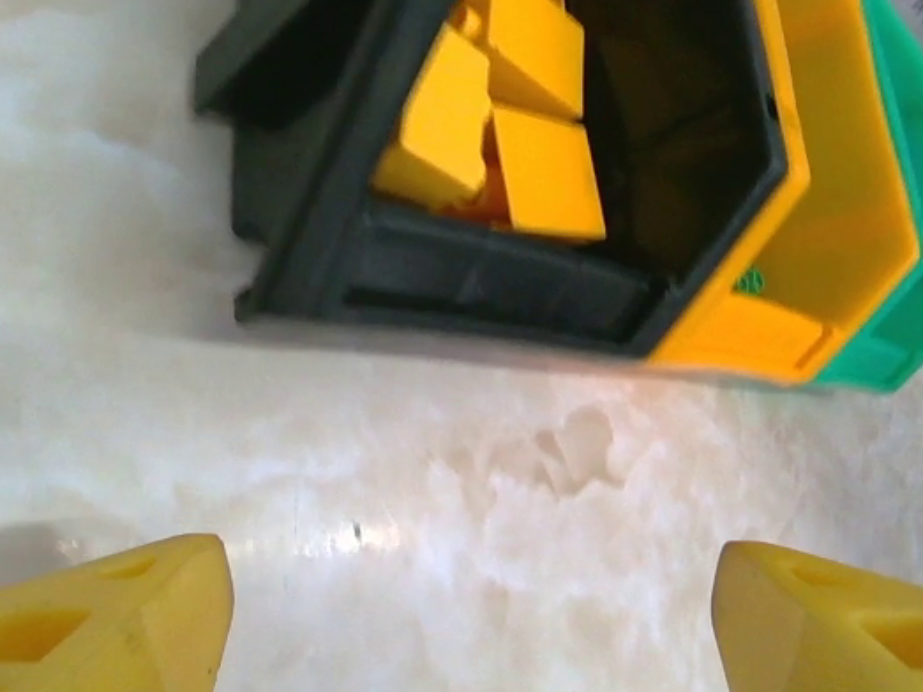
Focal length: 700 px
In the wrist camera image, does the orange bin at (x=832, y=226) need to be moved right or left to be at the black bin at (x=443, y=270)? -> left
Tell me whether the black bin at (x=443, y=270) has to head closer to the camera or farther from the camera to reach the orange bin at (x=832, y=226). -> farther
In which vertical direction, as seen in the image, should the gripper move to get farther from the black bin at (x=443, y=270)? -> down
